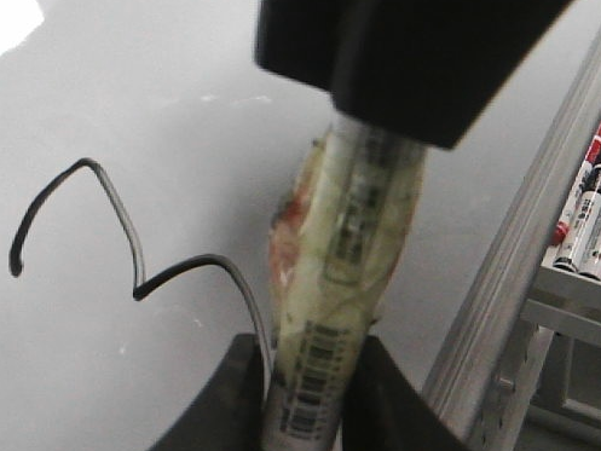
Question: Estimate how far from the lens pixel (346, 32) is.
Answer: 7.2 cm, roughly.

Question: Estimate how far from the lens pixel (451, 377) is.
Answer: 19.7 cm, roughly.

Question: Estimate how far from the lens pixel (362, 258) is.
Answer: 8.8 cm, roughly.

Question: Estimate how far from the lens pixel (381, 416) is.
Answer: 8.5 cm, roughly.

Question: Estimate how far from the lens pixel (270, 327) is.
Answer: 17.3 cm, roughly.

